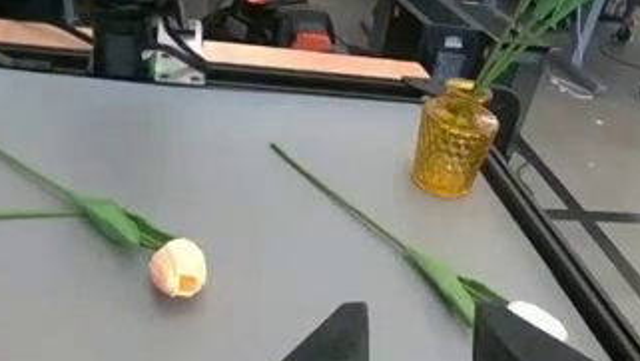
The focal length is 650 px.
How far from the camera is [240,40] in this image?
1859mm

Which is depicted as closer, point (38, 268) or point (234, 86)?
point (38, 268)

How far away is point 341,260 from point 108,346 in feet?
0.599

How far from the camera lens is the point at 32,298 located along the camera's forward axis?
412 mm

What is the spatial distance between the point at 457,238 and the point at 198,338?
0.804 ft

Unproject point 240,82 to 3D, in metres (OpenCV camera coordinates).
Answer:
(-0.088, -0.108, 0.733)

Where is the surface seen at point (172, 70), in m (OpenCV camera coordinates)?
(-0.153, -0.114, 0.689)

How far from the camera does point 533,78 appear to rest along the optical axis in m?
2.387

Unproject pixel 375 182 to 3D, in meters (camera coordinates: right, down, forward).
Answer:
(0.053, 0.002, 0.600)

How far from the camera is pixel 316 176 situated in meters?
0.593

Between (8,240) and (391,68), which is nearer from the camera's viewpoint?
(8,240)

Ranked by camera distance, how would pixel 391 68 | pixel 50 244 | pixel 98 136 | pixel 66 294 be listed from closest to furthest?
1. pixel 66 294
2. pixel 50 244
3. pixel 98 136
4. pixel 391 68

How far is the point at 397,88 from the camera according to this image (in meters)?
0.778

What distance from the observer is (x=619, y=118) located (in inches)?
125.75

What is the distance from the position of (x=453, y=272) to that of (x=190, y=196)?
22.1 centimetres

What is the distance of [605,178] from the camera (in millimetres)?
2603

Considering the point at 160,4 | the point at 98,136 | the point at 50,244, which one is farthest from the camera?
the point at 160,4

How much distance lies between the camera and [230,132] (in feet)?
2.089

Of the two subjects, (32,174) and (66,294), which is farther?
(32,174)

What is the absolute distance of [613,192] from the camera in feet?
8.245

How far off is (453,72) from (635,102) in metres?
1.687

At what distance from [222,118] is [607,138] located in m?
2.719

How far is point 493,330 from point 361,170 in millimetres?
525
